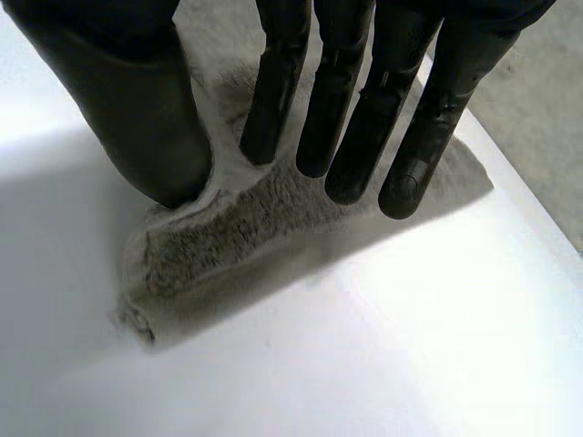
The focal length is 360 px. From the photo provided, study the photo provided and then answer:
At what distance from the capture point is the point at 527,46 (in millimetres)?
528

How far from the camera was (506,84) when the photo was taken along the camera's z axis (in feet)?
1.825

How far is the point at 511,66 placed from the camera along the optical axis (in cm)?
54.6

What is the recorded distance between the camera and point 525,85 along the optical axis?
0.543 m

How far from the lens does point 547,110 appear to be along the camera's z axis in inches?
21.11

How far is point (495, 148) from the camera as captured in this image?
1.871ft

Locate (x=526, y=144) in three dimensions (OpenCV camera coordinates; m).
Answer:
(0.377, -0.113, 0.564)

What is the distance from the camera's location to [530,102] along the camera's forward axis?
545mm

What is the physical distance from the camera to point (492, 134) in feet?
1.923

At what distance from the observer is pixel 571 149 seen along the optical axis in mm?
533
